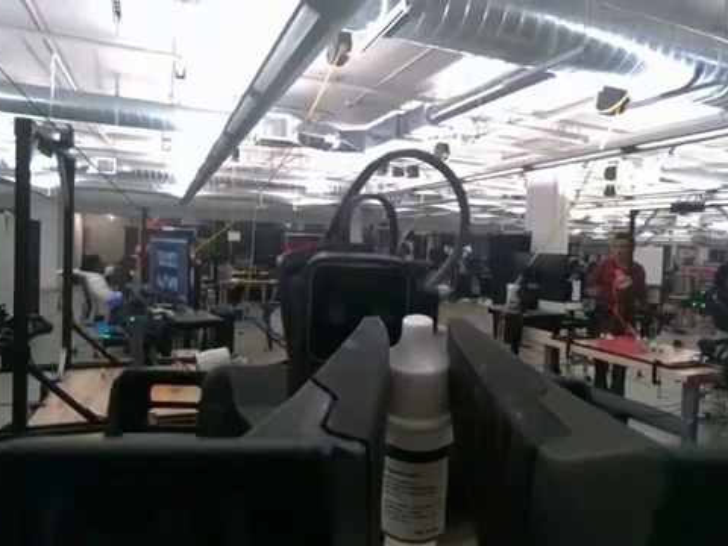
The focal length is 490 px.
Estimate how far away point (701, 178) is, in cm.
485.3
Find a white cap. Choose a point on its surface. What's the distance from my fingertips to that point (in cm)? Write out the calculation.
Where the fingertips would meet: at (409, 356), depth ≈ 10.9 cm
White cap: at (417, 355), depth ≈ 9.8 cm
Ahead = object depth − fingertip depth = 9.8 − 10.9 = -1.1 cm
Right of the fingertips ≈ 0.1 cm
Down from the fingertips ≈ -0.2 cm
Total distance = √(ahead² + right² + down²) = √((-1.1)² + 0.1² + (-0.2)²) = 1.1 cm
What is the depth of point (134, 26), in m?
3.57
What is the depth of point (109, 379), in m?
2.37
